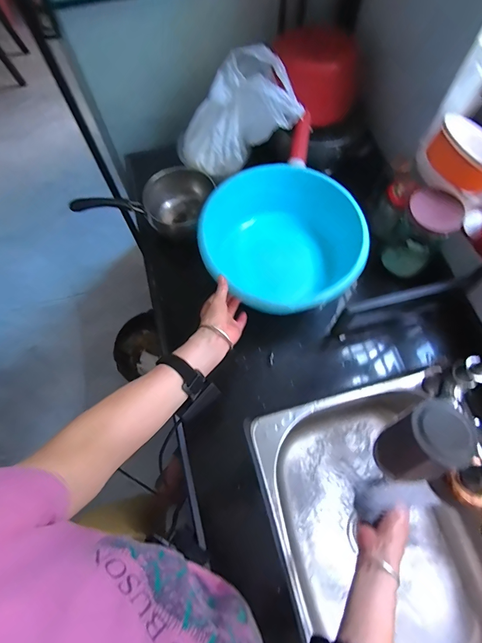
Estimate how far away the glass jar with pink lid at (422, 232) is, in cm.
67.6
